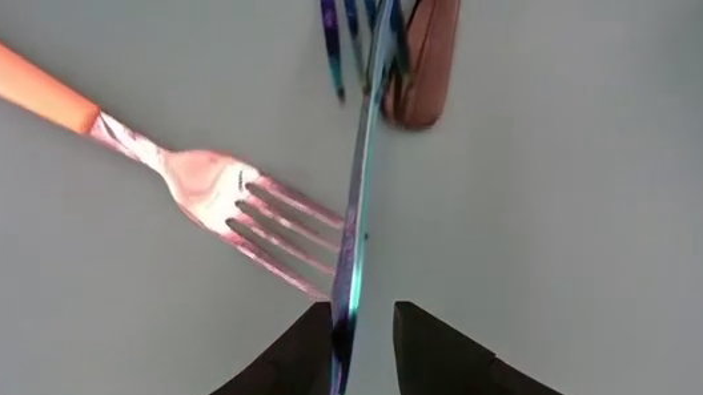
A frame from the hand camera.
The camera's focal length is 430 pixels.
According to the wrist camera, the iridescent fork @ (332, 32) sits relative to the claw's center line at 7.2 centimeters up.
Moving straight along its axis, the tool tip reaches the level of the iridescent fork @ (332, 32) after 5.3 centimeters.
